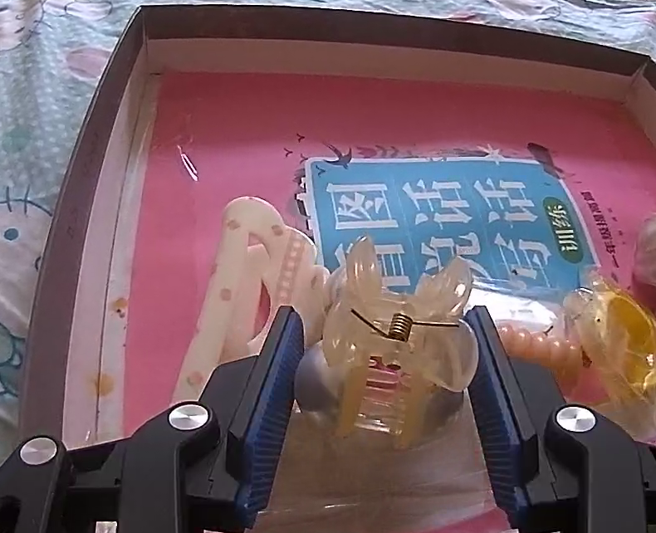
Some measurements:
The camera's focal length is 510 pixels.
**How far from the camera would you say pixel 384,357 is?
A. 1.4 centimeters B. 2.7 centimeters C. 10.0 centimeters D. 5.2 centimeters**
C. 10.0 centimeters

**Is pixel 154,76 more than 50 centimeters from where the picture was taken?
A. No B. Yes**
A. No

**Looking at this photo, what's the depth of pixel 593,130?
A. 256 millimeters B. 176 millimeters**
A. 256 millimeters

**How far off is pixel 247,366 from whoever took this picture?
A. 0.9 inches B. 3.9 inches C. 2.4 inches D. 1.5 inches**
B. 3.9 inches

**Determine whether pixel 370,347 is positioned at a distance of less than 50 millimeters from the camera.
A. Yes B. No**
B. No

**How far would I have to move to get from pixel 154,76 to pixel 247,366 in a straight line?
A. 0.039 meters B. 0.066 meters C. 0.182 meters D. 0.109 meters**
C. 0.182 meters

